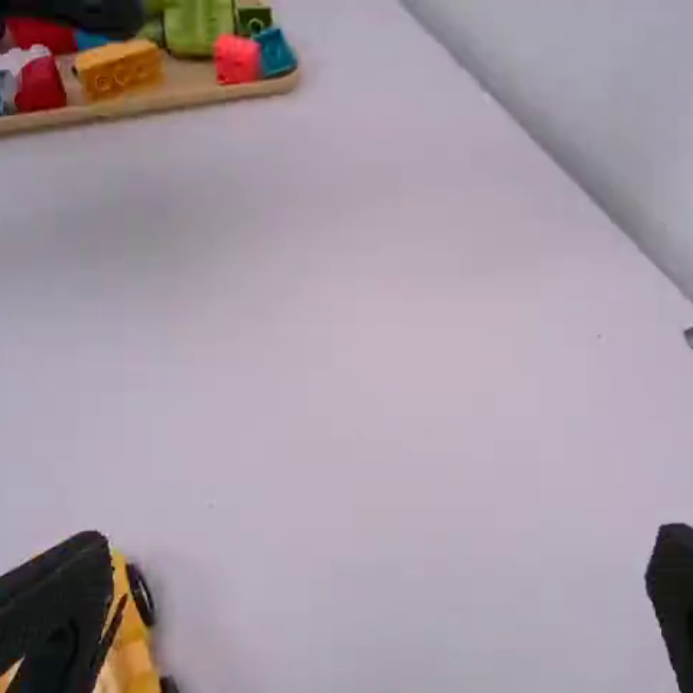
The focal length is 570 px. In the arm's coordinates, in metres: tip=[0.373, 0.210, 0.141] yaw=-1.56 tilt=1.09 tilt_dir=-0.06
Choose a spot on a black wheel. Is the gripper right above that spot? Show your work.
Black wheel: at (136, 578)
Spot straight below the gripper: (328, 684)
Error right in the picture ≈ -0.084 m
Error up in the picture ≈ 0.037 m
Picture right, in the arm's axes = (cos(yaw), sin(yaw)) = (cos(-1.56), sin(-1.56)) = (0.011, -1.000)
Picture up, in the arm's axes = (-sin(yaw), cos(yaw)) = (1.000, 0.011)
Move = error right × picture right + error up × picture up = -0.084 × (0.011, -1.000) + 0.037 × (1.000, 0.011) = (0.036, 0.084) m
Target = tip + move = (0.373, 0.210) + (0.036, 0.084) = (0.409, 0.294) m
Distance to move = √(0.036² + 0.084²) = 0.091 m
Lined up (within 0.02 m)? 0.091 ≥ 0.02, so no
